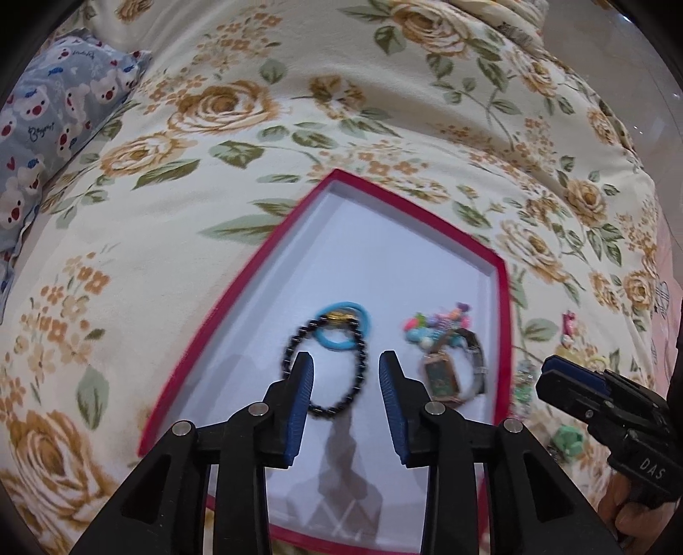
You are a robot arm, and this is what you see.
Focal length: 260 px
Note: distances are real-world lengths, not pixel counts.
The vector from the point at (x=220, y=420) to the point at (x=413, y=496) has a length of 14 cm.
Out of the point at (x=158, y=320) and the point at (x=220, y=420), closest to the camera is the point at (x=220, y=420).
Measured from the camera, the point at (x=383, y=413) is 16 cm away.
